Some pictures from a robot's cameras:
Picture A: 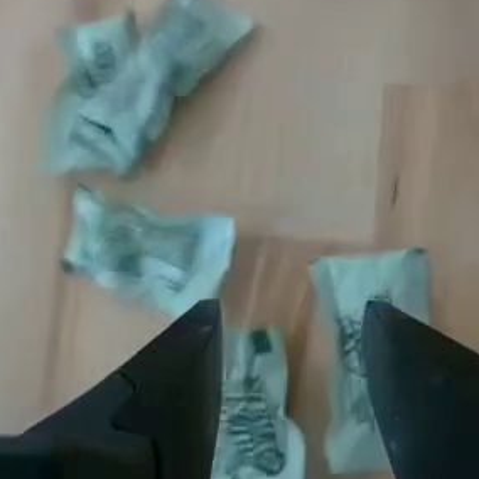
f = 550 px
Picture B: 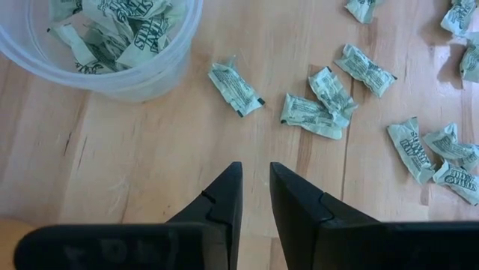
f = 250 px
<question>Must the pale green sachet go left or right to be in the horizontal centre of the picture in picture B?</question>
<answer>Left</answer>
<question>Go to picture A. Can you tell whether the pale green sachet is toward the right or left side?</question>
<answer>Left</answer>
